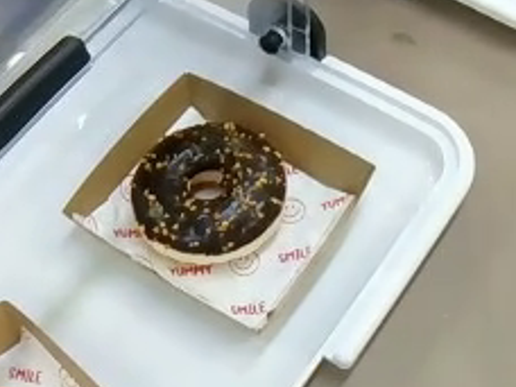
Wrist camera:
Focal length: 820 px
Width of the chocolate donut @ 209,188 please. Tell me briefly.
Close to 9.1 cm.
